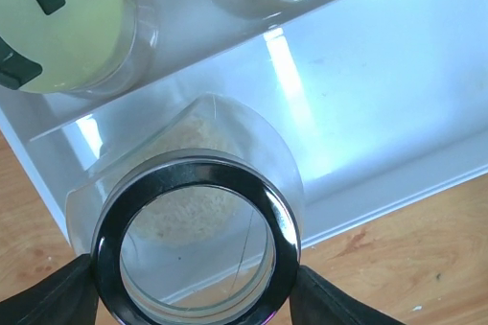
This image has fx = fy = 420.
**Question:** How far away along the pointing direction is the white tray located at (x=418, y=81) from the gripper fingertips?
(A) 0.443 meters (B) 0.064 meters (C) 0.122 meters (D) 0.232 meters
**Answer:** (C) 0.122 meters

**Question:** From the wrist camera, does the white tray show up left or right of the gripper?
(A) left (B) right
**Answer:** (B) right

